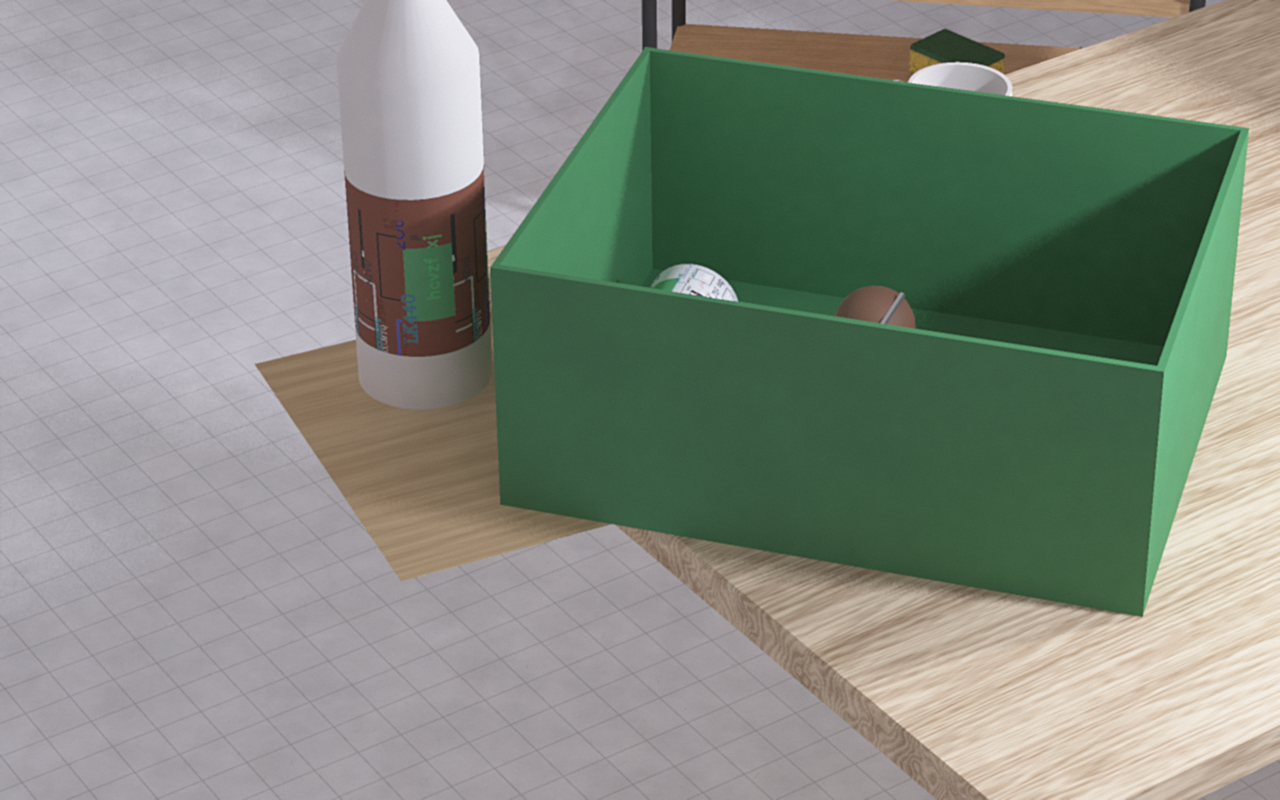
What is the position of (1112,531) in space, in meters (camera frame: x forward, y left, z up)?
(1.893, -0.273, -0.076)

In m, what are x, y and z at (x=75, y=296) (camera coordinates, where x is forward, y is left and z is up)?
(3.433, 0.591, 0.108)

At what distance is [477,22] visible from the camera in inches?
156.04

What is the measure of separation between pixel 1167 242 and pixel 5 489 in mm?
1399

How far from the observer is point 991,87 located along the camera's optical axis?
233.7cm

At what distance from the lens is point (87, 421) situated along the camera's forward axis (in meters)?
3.231

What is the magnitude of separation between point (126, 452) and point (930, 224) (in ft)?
4.064

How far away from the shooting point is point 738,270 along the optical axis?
2.235 metres

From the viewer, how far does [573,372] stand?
195.3 cm

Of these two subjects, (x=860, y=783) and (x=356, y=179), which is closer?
(x=356, y=179)

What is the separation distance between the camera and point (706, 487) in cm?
196.7

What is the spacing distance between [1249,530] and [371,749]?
102.6 centimetres

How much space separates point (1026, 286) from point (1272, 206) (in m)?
0.254

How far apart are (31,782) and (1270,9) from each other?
1.205 metres

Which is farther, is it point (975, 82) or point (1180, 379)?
point (975, 82)

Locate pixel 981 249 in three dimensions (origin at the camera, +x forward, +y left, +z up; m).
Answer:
(2.167, -0.226, 0.100)

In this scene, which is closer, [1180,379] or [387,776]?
[1180,379]

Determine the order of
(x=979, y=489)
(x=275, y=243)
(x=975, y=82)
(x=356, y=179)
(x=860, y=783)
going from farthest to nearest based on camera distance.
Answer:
1. (x=275, y=243)
2. (x=860, y=783)
3. (x=975, y=82)
4. (x=356, y=179)
5. (x=979, y=489)

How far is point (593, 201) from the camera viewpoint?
209.7cm

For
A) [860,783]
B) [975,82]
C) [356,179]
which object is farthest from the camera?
[860,783]

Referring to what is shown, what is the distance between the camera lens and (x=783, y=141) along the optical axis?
2.171 m

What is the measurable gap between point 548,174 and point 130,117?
506 millimetres

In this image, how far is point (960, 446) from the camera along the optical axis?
1895 millimetres
